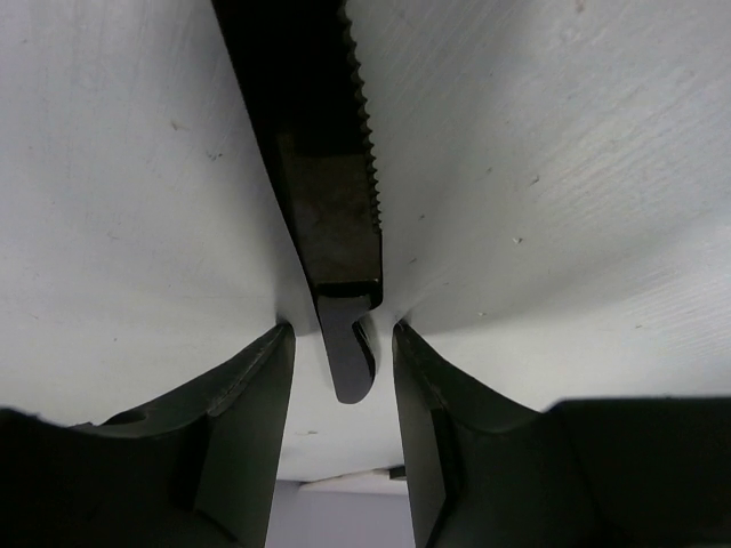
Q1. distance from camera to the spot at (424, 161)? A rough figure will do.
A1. approximately 3 inches

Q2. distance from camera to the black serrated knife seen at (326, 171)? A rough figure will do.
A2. approximately 3 inches

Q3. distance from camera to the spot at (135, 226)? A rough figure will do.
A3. approximately 4 inches

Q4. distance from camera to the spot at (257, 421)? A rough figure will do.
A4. approximately 4 inches

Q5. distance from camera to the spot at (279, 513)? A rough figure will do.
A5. approximately 23 inches

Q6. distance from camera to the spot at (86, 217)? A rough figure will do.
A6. approximately 4 inches

